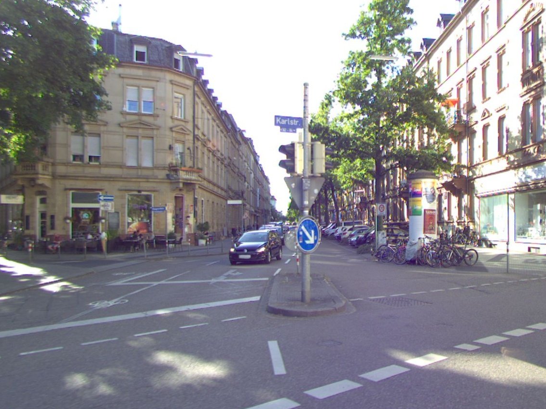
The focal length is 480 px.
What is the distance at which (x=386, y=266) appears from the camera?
18.7 meters

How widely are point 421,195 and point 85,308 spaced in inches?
697

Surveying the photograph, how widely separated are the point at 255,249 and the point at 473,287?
35.7ft

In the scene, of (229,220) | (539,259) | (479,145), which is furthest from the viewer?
(229,220)

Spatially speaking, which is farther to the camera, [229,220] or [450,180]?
[229,220]

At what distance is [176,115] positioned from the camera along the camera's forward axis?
3622 cm

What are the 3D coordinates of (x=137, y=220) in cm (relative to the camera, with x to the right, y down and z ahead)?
(-1068, 124, 3975)

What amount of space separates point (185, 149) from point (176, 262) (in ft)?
49.3

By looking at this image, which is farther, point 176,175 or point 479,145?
point 176,175

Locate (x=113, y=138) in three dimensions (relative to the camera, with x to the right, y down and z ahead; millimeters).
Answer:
(-10856, -4358, 34488)

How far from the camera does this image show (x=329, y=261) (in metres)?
21.9

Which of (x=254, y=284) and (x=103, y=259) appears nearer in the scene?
(x=254, y=284)

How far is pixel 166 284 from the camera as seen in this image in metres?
13.5

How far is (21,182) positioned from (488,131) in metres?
30.6

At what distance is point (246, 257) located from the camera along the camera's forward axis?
20.8m

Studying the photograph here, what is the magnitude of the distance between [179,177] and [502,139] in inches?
849

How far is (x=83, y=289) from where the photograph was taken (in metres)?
13.4

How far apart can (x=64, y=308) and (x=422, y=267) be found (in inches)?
504

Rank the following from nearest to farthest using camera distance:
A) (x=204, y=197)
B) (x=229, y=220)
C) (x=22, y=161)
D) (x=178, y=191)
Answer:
(x=22, y=161) → (x=178, y=191) → (x=204, y=197) → (x=229, y=220)

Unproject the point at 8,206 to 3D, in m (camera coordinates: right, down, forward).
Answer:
(-20.84, 0.21, 40.72)

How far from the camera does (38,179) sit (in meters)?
32.7

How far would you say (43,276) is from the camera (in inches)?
661

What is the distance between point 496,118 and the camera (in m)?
28.2
